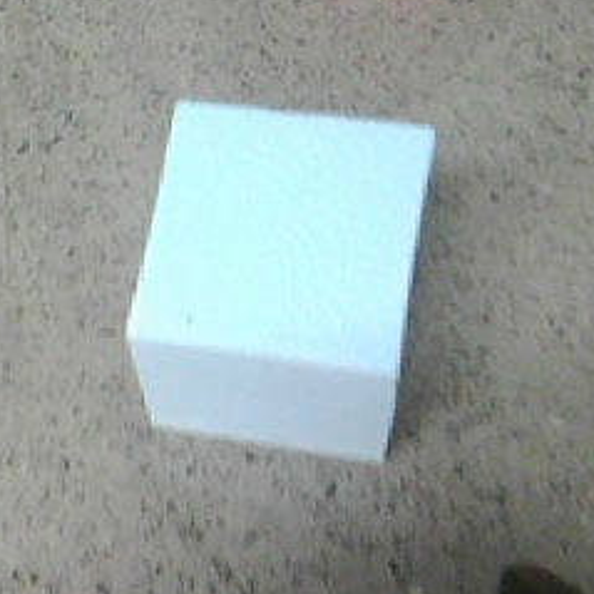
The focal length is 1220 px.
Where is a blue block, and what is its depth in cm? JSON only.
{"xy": [269, 311], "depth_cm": 26.1}
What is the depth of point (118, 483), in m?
0.313
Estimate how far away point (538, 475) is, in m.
0.301
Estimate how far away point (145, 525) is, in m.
0.308
